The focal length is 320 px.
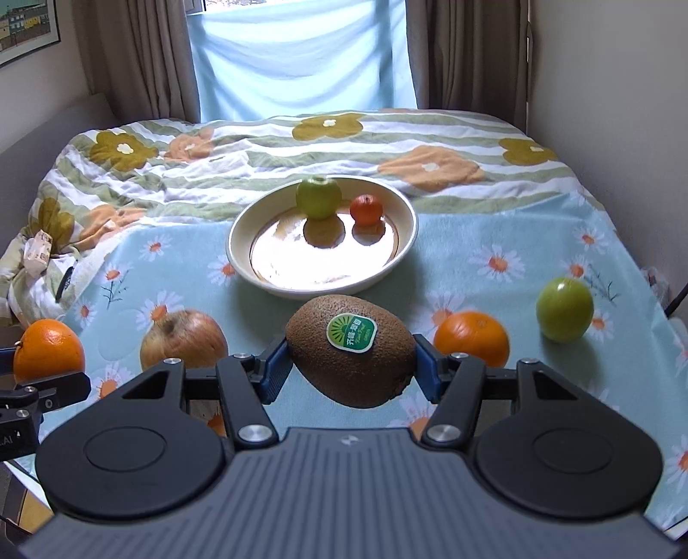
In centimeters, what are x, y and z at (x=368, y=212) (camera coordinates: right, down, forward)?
(2.2, -5.7, 34.9)

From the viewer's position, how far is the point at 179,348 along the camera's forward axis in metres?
0.19

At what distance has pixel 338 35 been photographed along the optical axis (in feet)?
4.13

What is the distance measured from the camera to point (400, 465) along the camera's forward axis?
48mm

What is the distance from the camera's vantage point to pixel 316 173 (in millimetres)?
871

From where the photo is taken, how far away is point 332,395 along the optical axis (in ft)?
0.39

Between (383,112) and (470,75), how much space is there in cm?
49.3

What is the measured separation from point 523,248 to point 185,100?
1721mm

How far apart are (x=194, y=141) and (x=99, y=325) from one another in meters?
1.12

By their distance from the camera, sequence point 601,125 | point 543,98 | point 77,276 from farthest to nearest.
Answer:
point 543,98 > point 601,125 > point 77,276

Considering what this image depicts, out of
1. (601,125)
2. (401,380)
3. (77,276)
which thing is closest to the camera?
(401,380)

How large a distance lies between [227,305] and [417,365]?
0.23 metres

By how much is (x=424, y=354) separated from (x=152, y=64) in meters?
1.76

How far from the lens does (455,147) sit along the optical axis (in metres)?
0.95

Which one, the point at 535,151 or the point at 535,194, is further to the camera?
the point at 535,151

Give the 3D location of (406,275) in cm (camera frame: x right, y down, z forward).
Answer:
(5.7, 1.1, 31.1)

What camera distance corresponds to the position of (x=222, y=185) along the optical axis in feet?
2.93

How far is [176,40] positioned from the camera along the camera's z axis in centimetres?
111.6

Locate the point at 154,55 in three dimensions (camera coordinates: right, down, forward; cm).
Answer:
(-94.6, -102.0, 110.5)

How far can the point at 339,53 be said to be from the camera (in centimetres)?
131.9

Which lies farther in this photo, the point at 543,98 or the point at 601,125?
the point at 543,98

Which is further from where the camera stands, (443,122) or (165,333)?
(443,122)

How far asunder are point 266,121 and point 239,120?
20.03 inches
